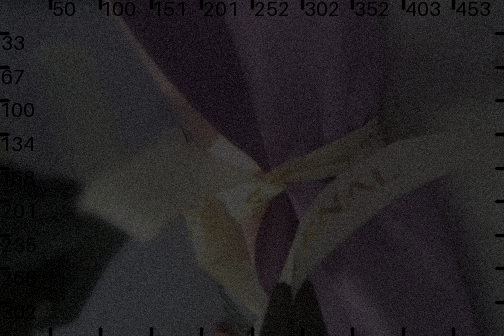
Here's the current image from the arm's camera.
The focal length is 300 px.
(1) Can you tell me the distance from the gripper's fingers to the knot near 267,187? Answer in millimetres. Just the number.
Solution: 38
